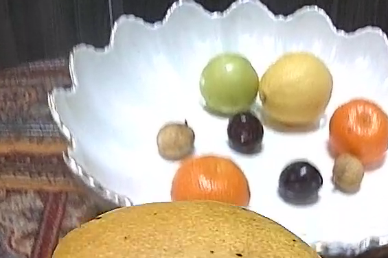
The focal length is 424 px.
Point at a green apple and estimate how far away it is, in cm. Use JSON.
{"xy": [229, 82], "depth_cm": 32.0}
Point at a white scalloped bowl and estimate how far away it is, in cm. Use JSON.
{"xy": [121, 57], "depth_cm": 33.0}
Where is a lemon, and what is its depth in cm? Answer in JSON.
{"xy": [294, 87], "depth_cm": 30.2}
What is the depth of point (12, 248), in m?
0.24
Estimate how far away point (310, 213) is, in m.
0.27
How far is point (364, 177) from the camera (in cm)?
27.4
